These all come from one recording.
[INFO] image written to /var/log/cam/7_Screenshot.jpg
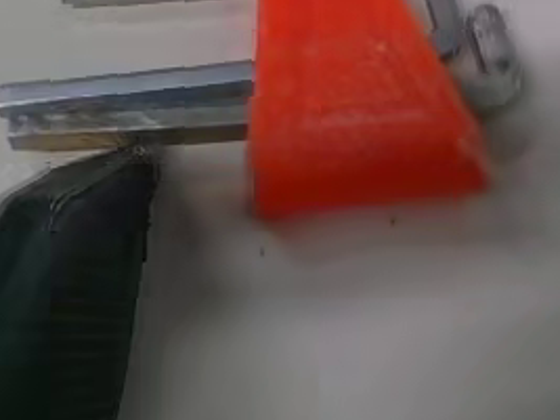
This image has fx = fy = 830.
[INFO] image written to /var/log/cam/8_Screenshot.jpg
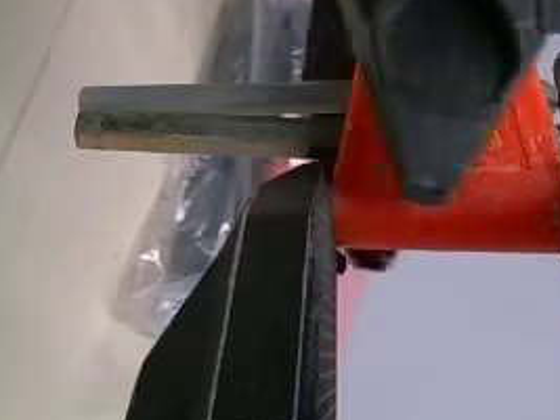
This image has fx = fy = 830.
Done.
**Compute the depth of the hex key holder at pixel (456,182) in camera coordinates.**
About 0.086 m.

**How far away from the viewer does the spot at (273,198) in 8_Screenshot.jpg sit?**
About 0.080 m.

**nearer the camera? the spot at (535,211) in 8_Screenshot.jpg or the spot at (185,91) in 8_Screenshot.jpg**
The spot at (535,211) in 8_Screenshot.jpg.

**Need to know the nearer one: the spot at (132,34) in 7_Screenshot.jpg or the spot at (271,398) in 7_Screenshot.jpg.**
The spot at (271,398) in 7_Screenshot.jpg.

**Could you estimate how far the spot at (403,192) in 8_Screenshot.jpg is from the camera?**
About 0.086 m.

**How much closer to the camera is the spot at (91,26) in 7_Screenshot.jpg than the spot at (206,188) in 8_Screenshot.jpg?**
0.259 m.

